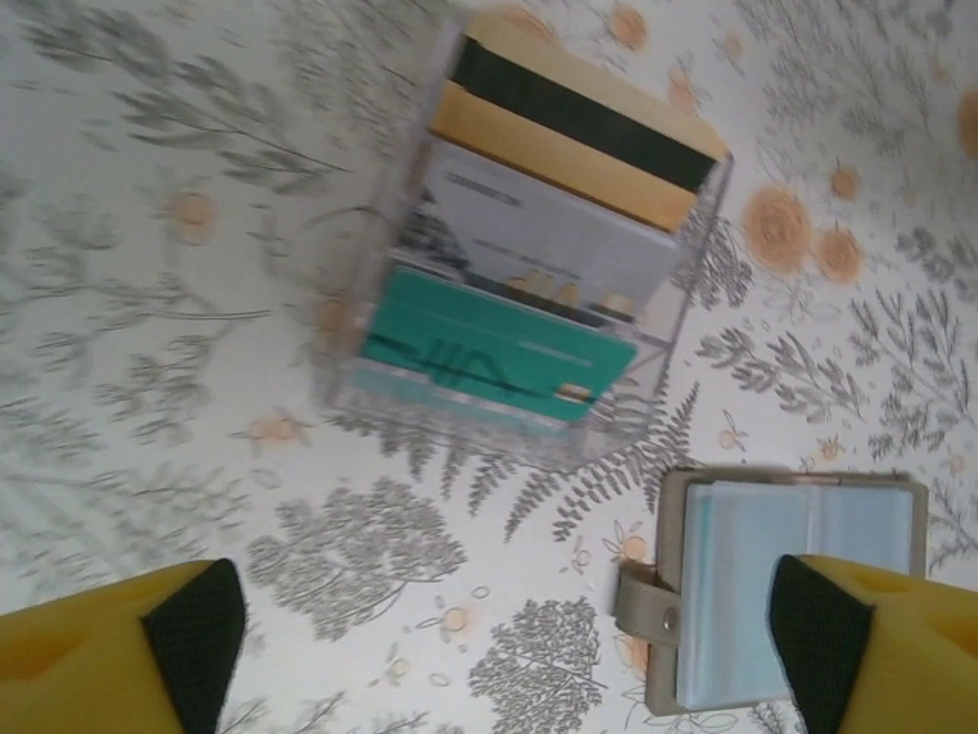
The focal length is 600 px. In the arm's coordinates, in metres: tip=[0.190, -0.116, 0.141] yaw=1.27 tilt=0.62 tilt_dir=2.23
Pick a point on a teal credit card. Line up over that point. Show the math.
Teal credit card: at (480, 344)
Spot straight below the gripper: (366, 480)
Error right in the picture: about 0.030 m
Error up in the picture: about 0.046 m
Picture right, in the arm's axes = (cos(yaw), sin(yaw)) = (cos(1.27), sin(1.27)) = (0.296, 0.955)
Picture up, in the arm's axes = (-sin(yaw), cos(yaw)) = (-0.955, 0.296)
Move = error right * picture right + error up * picture up = 0.030 * (0.296, 0.955) + 0.046 * (-0.955, 0.296) = (-0.035, 0.042) m
Target = tip + move = (0.190, -0.116) + (-0.035, 0.042) = (0.155, -0.074) m
Length of the move = sqrt((-0.035)^2 + 0.042^2) = 0.055 m
Lined up before moving (within 0.02 m)? 0.055 >= 0.02, so no
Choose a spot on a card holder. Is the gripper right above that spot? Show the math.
Card holder: at (728, 520)
Spot straight below the gripper: (366, 480)
Error right in the picture: about 0.151 m
Error up in the picture: about -0.025 m
Picture right, in the arm's axes = (cos(yaw), sin(yaw)) = (cos(1.27), sin(1.27)) = (0.296, 0.955)
Picture up, in the arm's axes = (-sin(yaw), cos(yaw)) = (-0.955, 0.296)
Move = error right * picture right + error up * picture up = 0.151 * (0.296, 0.955) + (-0.025) * (-0.955, 0.296) = (0.069, 0.137) m
Target = tip + move = (0.190, -0.116) + (0.069, 0.137) = (0.259, 0.021) m
Length of the move = sqrt(0.069^2 + 0.137^2) = 0.153 m
Lined up (within 0.02 m)? 0.153 >= 0.02, so no
